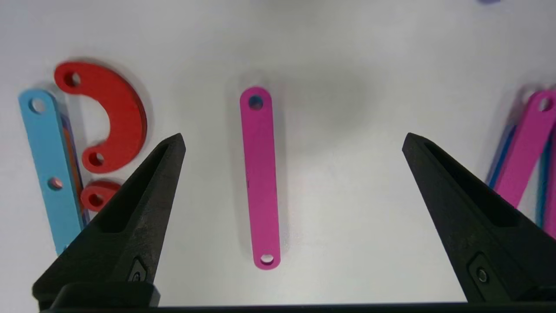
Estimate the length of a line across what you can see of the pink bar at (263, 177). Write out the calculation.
True span ~ 1.9 cm
Opposite edges: (246, 179), (275, 177)
Span in the image = sqrt((275 - 246)**2 + (179 - 177)**2) = 29 px
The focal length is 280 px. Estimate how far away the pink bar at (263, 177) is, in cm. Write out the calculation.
Distance = focal length * true span / span in the image = 280 * 1.9 / 29 = 18.3 cm
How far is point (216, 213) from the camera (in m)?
0.202
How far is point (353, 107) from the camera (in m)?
0.184
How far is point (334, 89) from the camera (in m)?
0.180
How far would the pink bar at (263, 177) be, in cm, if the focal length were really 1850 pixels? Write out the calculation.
Distance = focal length * true span / span in the image = 1850 * 1.9 / 29 = 121.2 cm
